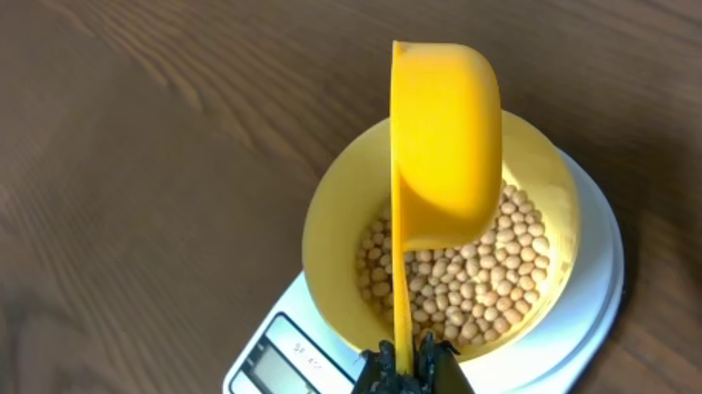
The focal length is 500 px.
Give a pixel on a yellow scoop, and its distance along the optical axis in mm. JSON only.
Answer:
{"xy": [444, 133], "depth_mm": 120}

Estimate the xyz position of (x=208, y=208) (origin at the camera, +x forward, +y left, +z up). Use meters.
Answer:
(0.380, 0.104, -0.009)

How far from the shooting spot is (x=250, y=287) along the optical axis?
1.094ft

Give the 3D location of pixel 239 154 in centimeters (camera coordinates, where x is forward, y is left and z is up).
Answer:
(39.2, 8.4, 3.2)

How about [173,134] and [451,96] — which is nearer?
[451,96]

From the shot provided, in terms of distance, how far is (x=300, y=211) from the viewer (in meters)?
0.34

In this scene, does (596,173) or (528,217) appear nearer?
(528,217)

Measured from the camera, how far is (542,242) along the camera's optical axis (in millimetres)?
221

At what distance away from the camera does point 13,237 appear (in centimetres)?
46.1

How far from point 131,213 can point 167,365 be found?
0.447ft

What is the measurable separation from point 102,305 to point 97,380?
55 mm

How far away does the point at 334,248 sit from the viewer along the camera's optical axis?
9.51 inches

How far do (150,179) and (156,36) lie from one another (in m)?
0.17

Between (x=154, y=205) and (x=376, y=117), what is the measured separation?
0.624 ft

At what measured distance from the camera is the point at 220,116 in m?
0.42

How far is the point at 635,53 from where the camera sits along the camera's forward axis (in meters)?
0.29

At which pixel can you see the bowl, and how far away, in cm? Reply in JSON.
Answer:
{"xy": [558, 193], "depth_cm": 19.6}

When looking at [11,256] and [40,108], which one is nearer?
[11,256]

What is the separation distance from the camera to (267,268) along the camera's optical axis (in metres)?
0.33
